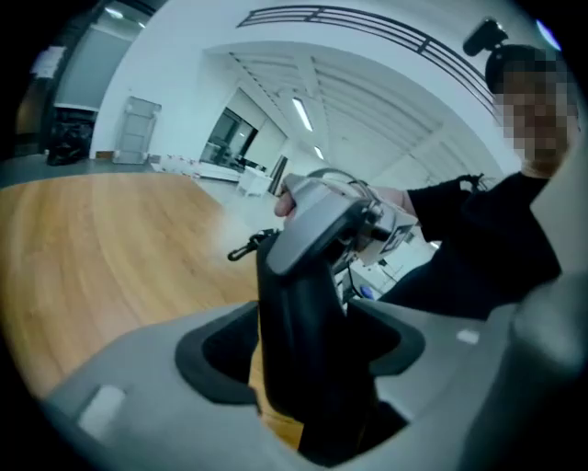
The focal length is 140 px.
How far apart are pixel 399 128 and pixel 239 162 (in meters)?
4.33

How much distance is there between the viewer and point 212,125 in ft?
7.20

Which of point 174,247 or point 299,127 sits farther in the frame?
point 299,127

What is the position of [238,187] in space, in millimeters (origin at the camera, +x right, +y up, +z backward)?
(-1752, 1292, -3626)

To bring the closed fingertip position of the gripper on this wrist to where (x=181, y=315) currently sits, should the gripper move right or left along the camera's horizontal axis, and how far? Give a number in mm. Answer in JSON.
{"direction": "left", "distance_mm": 232}

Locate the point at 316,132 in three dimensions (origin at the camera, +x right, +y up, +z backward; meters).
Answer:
(0.434, 2.670, -3.175)

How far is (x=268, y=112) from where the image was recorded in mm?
3209

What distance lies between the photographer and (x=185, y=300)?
215mm

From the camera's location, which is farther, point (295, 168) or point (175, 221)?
point (295, 168)

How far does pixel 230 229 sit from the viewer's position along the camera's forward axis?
1.640ft

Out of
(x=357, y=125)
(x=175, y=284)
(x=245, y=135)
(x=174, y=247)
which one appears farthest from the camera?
(x=245, y=135)

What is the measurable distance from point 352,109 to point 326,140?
5.702ft

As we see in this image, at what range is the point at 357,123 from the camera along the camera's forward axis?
193.4cm

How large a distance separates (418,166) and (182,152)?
4335 millimetres

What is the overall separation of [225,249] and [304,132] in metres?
4.58

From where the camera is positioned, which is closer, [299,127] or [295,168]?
[299,127]

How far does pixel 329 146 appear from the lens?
3.63 meters

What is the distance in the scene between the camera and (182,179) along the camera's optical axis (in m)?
0.56

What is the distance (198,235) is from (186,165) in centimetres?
295.6

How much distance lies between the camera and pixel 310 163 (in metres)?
4.95

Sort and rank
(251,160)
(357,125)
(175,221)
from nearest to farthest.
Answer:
1. (175,221)
2. (357,125)
3. (251,160)

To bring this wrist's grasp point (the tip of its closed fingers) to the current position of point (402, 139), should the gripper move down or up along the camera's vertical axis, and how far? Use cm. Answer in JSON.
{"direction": "up", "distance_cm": 145.3}

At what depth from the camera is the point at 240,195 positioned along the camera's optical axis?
3547 mm

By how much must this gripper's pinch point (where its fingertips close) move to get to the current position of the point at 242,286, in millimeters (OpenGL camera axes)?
(-160, -89, -223)

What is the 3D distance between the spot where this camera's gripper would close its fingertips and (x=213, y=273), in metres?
0.31

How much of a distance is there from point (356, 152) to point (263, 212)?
2.82 meters

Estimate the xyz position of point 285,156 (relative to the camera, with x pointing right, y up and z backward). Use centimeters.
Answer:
(-59.0, 301.8, -507.2)
